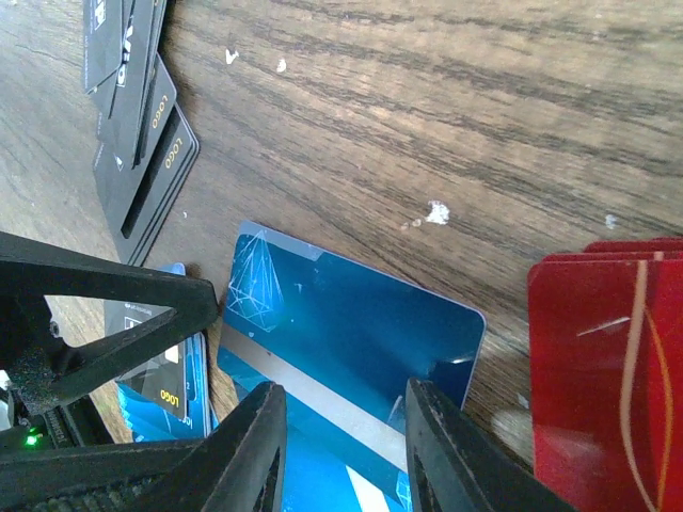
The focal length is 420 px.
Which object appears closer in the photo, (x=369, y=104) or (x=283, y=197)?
(x=369, y=104)

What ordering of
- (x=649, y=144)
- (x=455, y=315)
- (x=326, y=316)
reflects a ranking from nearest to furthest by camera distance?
(x=649, y=144), (x=455, y=315), (x=326, y=316)

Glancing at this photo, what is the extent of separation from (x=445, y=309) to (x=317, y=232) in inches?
1.71

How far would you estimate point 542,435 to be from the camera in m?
0.078

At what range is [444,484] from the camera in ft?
0.222

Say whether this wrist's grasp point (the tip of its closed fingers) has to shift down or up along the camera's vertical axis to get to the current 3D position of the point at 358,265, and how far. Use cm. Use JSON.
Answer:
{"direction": "up", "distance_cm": 3.2}

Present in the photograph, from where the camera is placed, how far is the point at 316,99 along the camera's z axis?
11.6cm

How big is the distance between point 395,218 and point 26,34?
0.344 m

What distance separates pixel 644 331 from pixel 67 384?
0.167 meters

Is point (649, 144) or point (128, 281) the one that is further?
point (128, 281)

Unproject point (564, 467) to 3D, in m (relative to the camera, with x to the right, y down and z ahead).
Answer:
(0.041, 0.039, 0.075)

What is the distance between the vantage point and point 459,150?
8.9 centimetres

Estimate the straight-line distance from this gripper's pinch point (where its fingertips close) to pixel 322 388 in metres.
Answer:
0.023

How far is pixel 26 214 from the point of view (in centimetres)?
33.0

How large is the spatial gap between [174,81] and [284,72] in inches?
2.66

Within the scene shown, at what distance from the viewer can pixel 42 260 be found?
12.5 cm

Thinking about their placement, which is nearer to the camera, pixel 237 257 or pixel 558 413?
pixel 558 413

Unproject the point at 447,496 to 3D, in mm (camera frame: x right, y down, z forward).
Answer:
(17, 39, 67)

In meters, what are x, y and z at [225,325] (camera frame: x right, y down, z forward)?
(-0.040, 0.025, 0.147)

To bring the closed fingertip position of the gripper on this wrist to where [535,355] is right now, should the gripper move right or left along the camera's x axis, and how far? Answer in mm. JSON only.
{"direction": "right", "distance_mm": 36}

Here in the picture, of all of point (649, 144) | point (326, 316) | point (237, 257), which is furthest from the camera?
point (237, 257)

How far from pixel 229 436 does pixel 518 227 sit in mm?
65

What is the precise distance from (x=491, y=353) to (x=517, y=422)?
0.048 ft

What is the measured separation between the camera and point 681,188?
2.56 inches

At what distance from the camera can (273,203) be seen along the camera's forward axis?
0.426 feet

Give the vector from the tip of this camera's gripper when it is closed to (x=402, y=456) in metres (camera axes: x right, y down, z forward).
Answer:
(0.014, 0.014, 0.005)

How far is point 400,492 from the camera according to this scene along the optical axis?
10.1 cm
